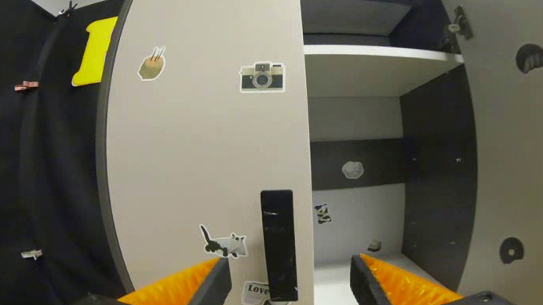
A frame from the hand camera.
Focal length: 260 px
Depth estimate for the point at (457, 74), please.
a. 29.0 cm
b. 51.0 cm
a

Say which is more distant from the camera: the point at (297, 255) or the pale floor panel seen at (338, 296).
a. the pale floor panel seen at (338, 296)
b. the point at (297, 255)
a

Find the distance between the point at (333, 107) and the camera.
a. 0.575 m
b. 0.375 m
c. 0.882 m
a

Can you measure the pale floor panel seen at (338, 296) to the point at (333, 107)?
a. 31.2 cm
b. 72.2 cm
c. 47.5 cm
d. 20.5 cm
c

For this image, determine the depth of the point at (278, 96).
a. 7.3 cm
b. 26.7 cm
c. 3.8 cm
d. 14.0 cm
b

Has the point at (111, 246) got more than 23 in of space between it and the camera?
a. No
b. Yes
a

